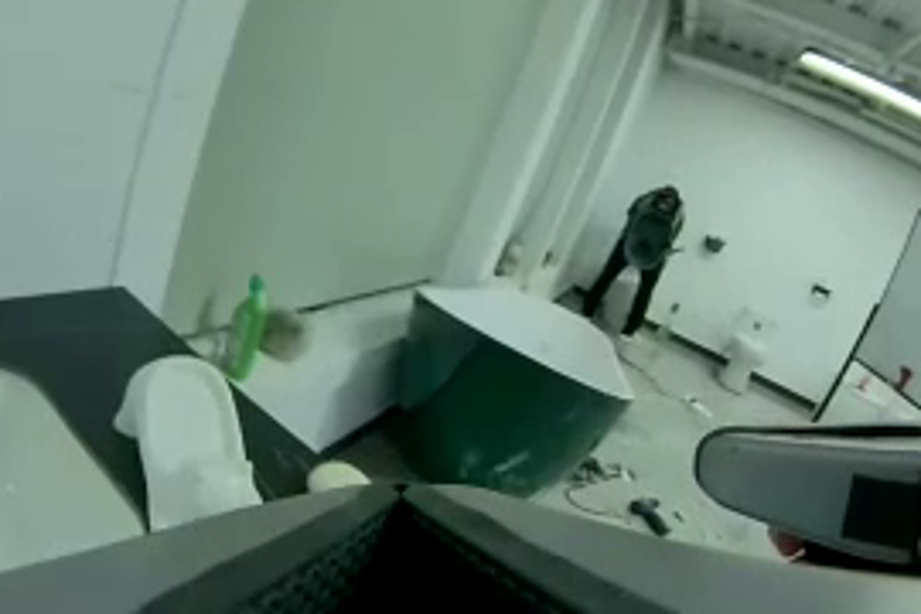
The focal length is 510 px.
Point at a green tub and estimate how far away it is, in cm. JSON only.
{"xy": [506, 376], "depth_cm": 128.8}
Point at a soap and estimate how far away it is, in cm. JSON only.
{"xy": [335, 472], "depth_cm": 42.9}
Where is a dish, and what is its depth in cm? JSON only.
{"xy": [189, 431], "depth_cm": 37.4}
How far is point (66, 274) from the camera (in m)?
0.56
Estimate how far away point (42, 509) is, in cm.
33.5
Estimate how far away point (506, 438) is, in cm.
134.9
